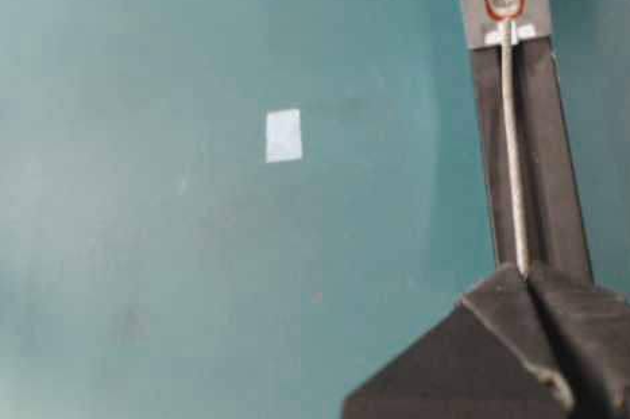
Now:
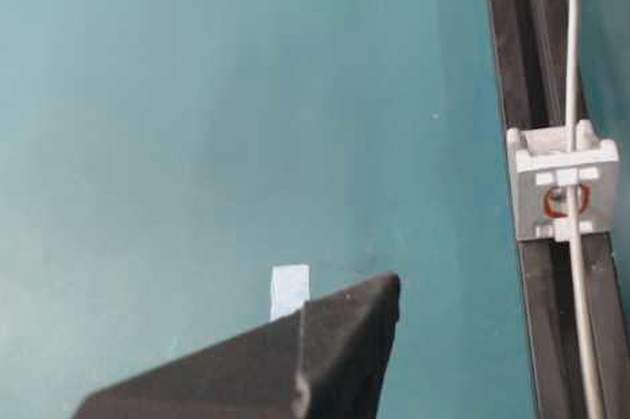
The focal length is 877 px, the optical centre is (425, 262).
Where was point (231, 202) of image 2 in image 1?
[227, 63]
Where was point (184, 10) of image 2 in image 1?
out of view
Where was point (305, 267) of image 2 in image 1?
[296, 111]
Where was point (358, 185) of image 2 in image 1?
[340, 40]
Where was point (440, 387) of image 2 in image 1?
[415, 202]
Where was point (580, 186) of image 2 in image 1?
out of view
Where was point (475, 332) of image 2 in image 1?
[446, 154]
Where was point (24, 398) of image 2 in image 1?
[53, 235]
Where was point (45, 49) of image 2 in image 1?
out of view
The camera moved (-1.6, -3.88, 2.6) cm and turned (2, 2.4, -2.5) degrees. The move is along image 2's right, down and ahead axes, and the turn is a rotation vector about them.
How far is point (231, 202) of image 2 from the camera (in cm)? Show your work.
Match in image 1: (227, 63)
Lens distortion: small
Without the rotation = (227, 63) rotated by (-2, -2.4, 2.5) degrees = (198, 84)
Disparity in y = 84 − 202 = -118 px
Pixels from centre = 84 − 262 = -178 px
Depth = (focal length × move down − pixels from centre × move ahead) / disparity = (877 × (-3.88) − (-178) × 2.6) / (-118) = (-3402.76 − (-462.8)) / (-118) = -2939.96 / (-118) = 24.9 cm
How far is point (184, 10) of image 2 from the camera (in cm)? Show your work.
Match in image 1: out of view, so can't triangulate
Depth by eye ≈ 29.1 cm
